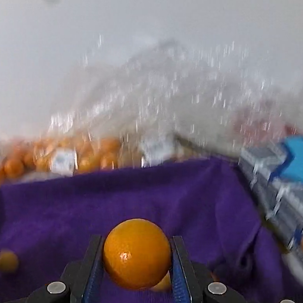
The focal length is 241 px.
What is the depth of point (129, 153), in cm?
34.7
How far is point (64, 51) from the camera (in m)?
0.382
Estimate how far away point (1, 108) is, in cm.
46.0
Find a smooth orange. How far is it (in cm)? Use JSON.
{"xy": [136, 253], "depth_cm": 10.1}
